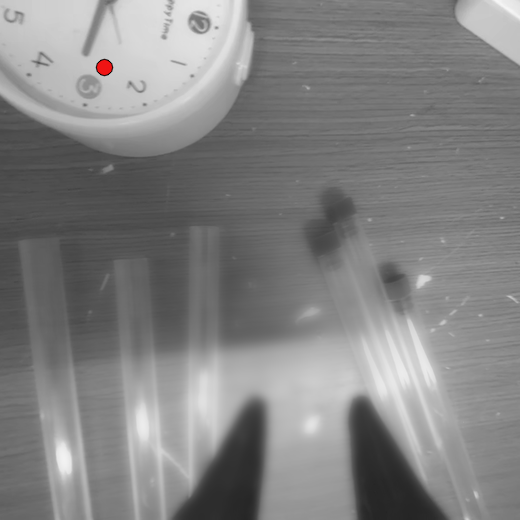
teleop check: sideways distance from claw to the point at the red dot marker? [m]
0.087 m to the left

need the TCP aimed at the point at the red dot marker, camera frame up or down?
up

